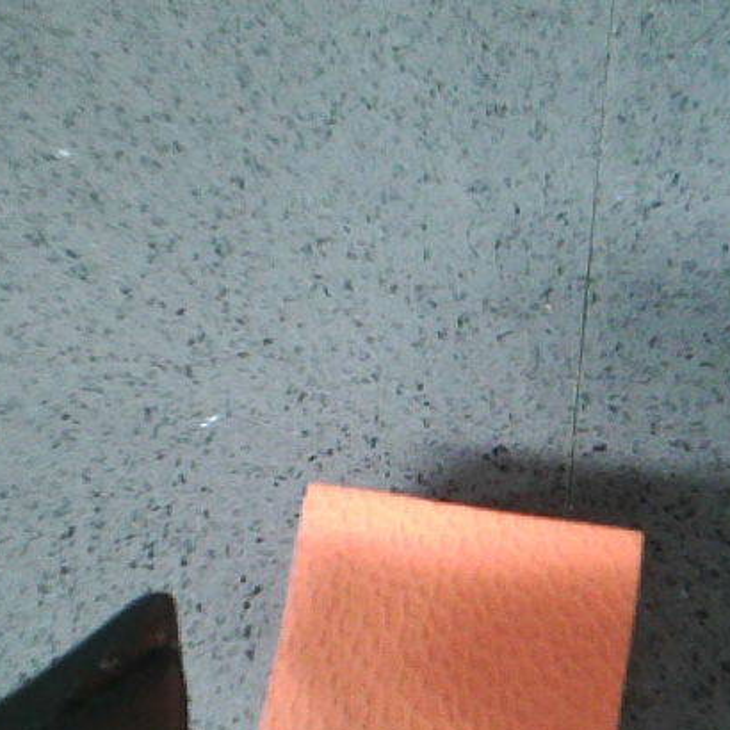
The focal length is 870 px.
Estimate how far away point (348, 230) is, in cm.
23.8
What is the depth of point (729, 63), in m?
0.235
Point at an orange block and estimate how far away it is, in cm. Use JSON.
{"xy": [446, 702], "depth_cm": 14.6}
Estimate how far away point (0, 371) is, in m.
0.242
